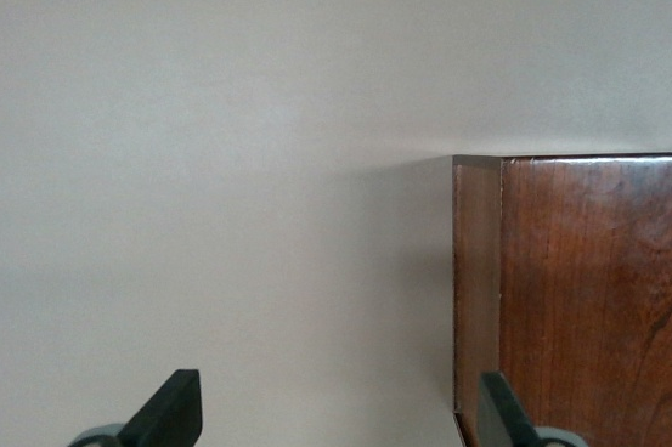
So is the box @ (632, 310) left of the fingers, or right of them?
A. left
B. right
B.
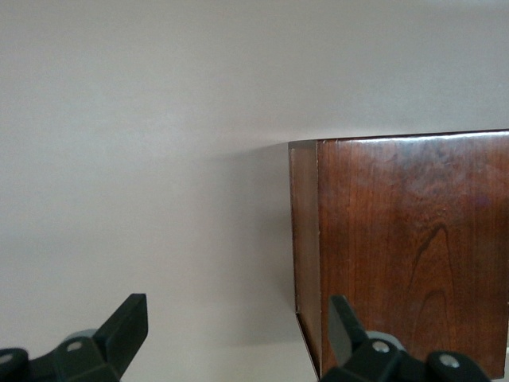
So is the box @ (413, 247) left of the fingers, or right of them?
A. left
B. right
B.
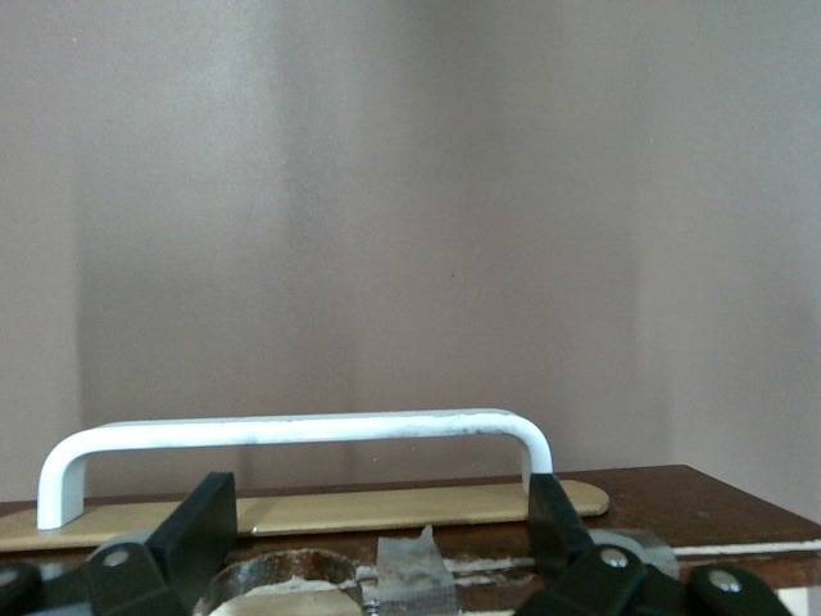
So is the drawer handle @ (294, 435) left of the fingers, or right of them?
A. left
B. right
A.
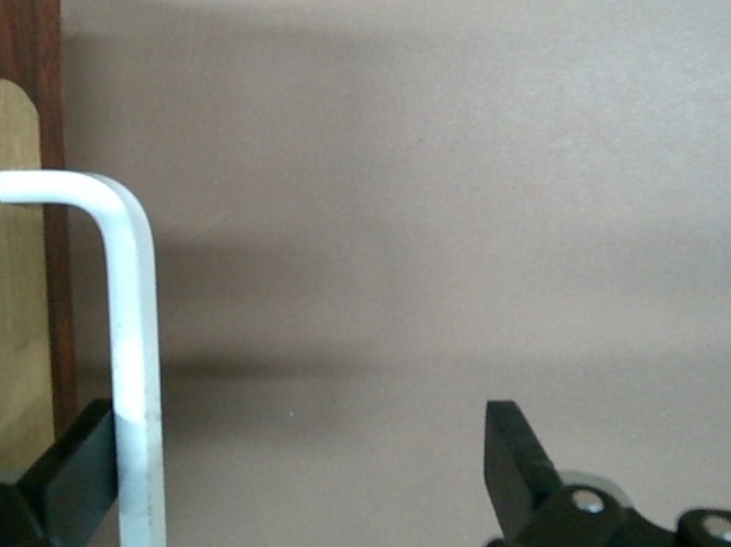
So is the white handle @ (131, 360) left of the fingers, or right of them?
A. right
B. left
B.
